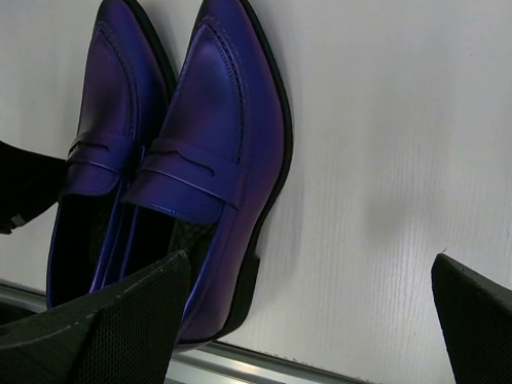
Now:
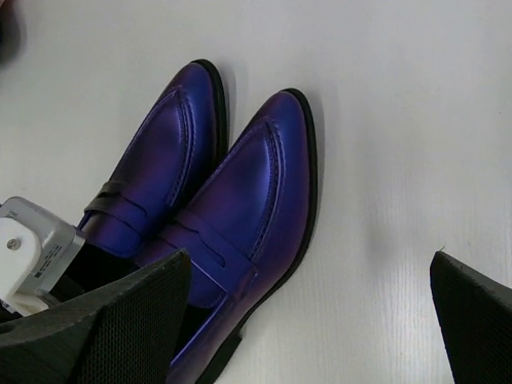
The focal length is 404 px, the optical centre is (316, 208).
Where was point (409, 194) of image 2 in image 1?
[452, 169]
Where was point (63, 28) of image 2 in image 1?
out of view
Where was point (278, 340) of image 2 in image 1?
[287, 299]
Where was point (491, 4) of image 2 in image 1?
out of view
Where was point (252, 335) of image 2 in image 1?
[261, 290]
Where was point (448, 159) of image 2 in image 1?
[504, 136]
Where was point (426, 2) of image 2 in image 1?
out of view
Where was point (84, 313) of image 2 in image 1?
on the gripper
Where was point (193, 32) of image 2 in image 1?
out of view
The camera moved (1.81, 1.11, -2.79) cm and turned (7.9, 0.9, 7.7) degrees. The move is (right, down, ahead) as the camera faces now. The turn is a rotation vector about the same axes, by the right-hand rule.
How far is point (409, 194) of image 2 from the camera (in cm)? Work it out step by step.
Match in image 1: (452, 169)
Lens distortion: small
Corrected for the turn = (452, 169) rotated by (-7.9, -0.9, -7.7) degrees = (441, 207)
Shift in x = 441 − 409 = 32 px
Pixels from centre = 441 − 316 = 125 px
Depth = (focal length × move right − pixels from centre × move ahead) / shift = (404 × 1.81 − 125 × (-2.79)) / 32 = (731.24 − (-348.75)) / 32 = 1079.99 / 32 = 33.7 cm
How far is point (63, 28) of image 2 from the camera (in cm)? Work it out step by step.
Match in image 1: out of view, so can't triangulate
Estimated depth ≈ 46.7 cm
